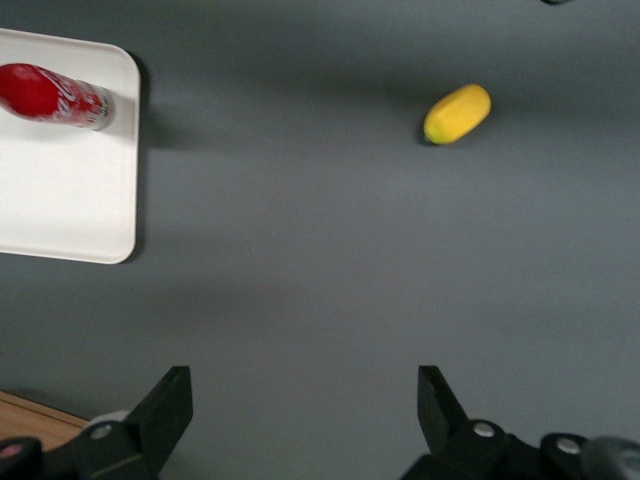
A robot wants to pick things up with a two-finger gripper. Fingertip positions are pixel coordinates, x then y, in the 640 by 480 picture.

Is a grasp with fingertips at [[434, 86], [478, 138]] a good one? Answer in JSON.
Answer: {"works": true}

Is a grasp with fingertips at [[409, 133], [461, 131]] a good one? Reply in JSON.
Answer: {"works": false, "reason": "finger_hits_object"}

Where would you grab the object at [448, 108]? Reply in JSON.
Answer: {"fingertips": [[437, 94], [468, 137]]}

